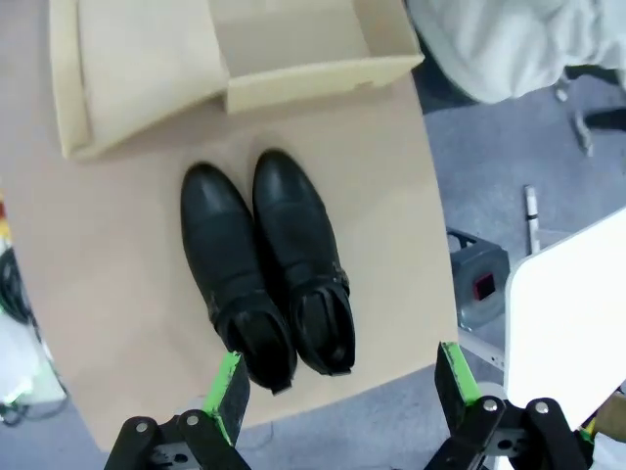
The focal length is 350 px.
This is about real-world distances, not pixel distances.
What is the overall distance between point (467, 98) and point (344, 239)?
418mm

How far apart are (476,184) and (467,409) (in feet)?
5.316

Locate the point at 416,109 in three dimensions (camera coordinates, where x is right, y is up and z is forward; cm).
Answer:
(14.6, 18.9, 46.0)

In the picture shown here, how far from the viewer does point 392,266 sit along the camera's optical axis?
0.479 metres

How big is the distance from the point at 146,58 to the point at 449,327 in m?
0.549

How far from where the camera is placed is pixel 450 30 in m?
0.472

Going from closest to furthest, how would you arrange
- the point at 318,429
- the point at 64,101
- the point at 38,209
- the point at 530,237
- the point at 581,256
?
the point at 64,101 < the point at 38,209 < the point at 581,256 < the point at 318,429 < the point at 530,237

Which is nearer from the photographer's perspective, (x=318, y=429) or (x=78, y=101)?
(x=78, y=101)

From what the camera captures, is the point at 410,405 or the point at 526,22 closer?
the point at 526,22

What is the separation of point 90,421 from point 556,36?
878mm

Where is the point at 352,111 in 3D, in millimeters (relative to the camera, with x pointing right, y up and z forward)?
(52, 172, 440)

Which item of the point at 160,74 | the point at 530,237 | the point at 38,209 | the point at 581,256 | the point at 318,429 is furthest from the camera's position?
the point at 530,237

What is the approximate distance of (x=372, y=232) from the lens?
1.526 feet

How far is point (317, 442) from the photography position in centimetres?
147.4

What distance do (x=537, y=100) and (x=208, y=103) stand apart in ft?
6.180

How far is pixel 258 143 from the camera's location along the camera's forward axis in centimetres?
41.7

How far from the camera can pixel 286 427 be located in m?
1.424

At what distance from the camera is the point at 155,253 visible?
15.93 inches

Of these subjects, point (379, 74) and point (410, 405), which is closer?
point (379, 74)

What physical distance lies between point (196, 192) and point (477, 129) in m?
1.507

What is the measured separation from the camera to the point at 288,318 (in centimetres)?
36.7

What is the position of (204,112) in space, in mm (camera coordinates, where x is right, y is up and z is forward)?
(-131, 159, 398)

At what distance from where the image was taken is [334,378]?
479mm
